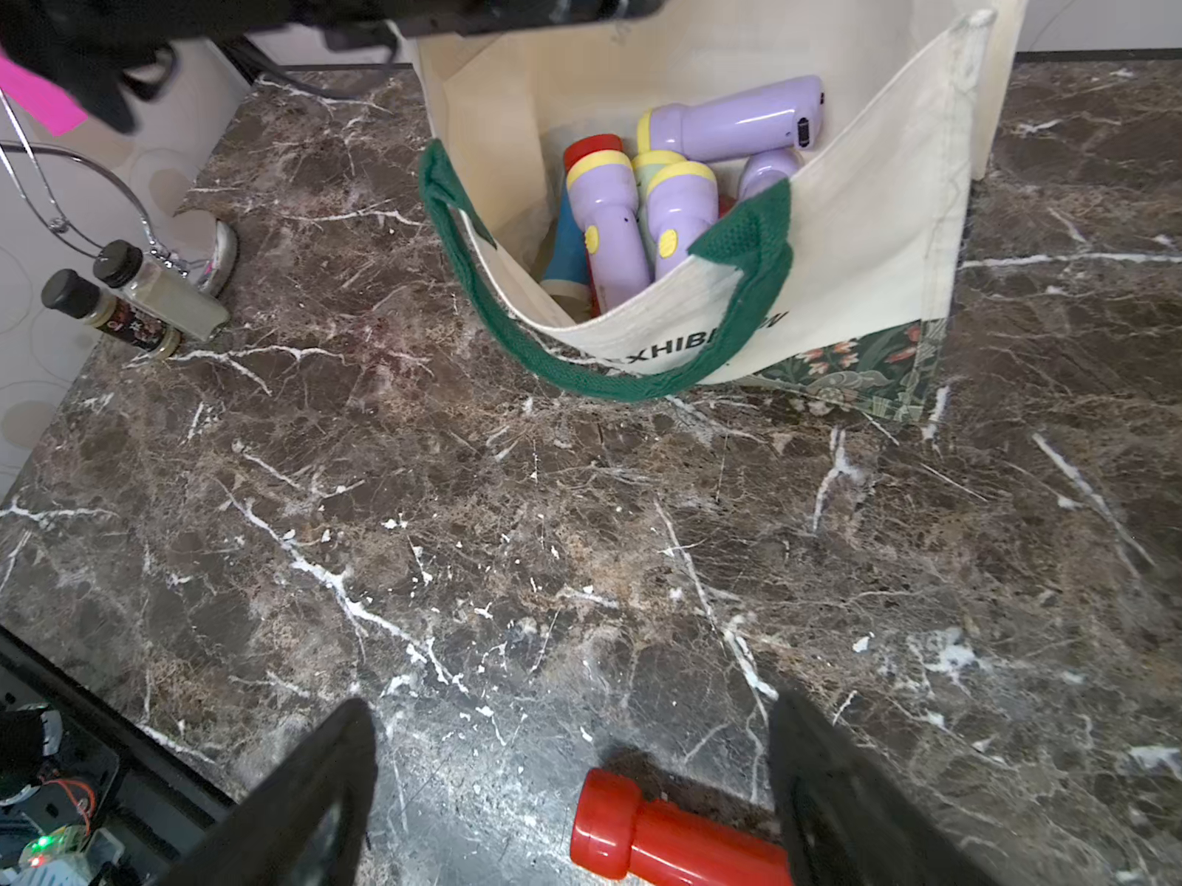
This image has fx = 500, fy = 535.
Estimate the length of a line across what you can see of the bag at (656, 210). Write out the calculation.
Actual span ≈ 22.0 cm
Edges: (428, 210), (965, 210)
Apparent span = 965 - 428 = 537 px
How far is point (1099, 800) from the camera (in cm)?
25.4
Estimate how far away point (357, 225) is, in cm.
54.5
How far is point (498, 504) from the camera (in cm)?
39.4
